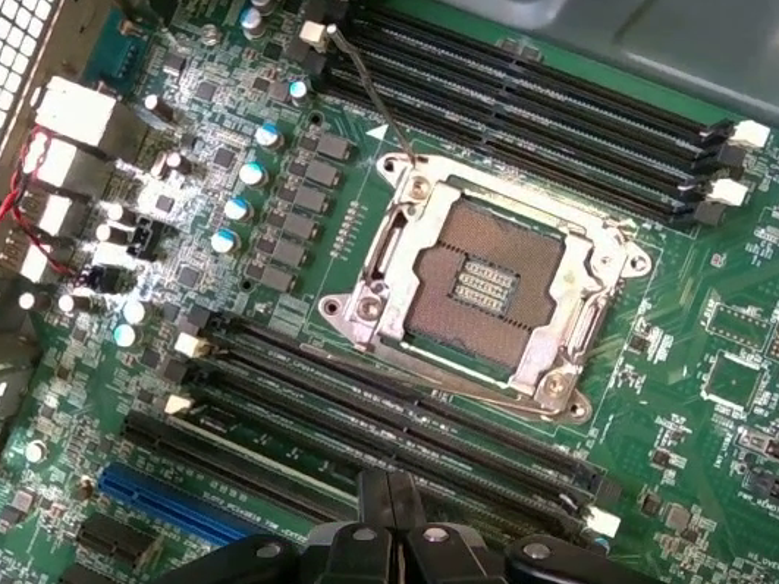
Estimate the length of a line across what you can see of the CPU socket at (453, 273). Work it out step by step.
True size ≈ 8.3 cm
Opposite edges: (375, 242), (596, 332)
Apparent size = √((596 - 375)² + (332 - 242)²) = 239 px
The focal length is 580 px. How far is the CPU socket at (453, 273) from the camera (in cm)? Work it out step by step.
Distance = focal length × true size / apparent size = 580 × 8.3 / 239 = 20.1 cm
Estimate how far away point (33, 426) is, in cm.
21.9
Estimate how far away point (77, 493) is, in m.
0.213
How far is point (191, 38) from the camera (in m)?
0.221
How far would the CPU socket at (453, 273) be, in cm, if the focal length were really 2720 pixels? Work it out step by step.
Distance = focal length × true size / apparent size = 2720 × 8.3 / 239 = 94.5 cm
